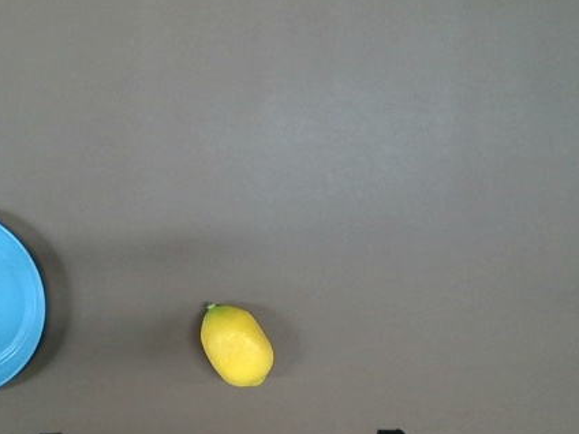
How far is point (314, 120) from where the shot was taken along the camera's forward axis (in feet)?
1.793

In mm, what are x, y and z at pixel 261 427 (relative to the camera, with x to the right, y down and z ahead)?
(-31, 230, 563)

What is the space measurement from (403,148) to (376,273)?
0.436 feet

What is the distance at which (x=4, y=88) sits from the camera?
0.520 meters

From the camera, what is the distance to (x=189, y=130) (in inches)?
21.14

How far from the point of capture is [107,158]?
532mm

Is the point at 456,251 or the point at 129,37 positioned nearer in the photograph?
the point at 129,37

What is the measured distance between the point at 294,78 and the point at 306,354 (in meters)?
0.287

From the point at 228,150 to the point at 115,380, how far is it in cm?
27.2

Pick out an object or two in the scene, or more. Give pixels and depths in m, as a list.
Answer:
- lemon (239,344): 0.495 m

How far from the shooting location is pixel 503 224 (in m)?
0.569

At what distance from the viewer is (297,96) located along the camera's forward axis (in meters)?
0.544

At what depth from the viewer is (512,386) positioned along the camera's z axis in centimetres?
58.1

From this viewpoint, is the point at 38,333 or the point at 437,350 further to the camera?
the point at 437,350

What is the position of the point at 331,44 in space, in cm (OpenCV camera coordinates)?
(4.1, -17.3, 54.3)

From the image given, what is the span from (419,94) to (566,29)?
0.162m

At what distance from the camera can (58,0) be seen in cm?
51.9
